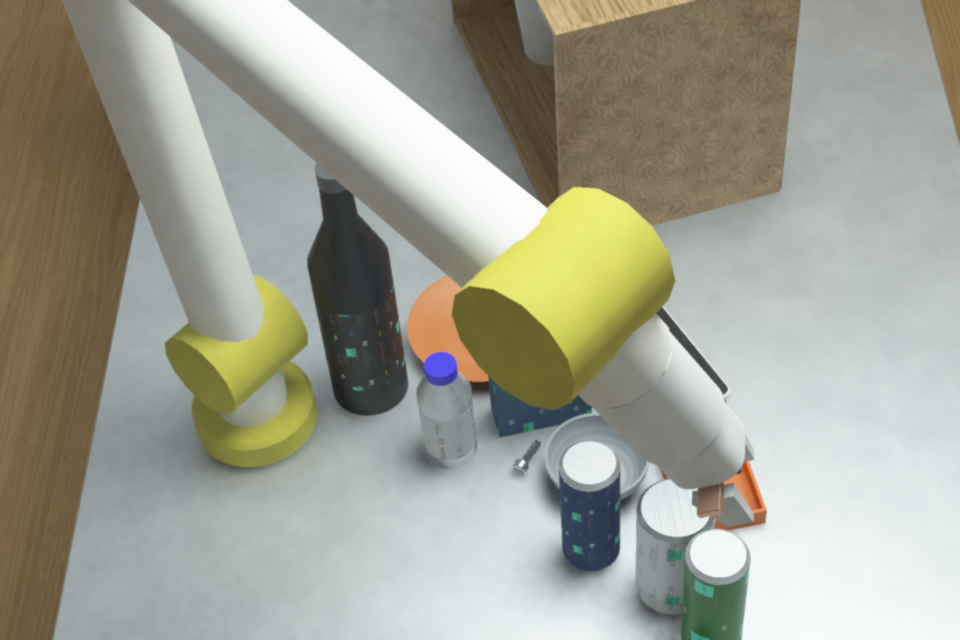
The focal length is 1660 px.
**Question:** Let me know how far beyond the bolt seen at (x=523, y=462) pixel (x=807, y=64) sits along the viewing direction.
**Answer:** Around 0.37 m

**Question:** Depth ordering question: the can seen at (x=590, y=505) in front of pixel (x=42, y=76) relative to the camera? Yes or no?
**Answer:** Yes

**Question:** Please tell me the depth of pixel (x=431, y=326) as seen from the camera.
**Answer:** Around 1.69 m

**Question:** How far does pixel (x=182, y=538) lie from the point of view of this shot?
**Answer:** Around 1.55 m

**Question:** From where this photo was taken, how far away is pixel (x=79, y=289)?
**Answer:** Around 3.04 m

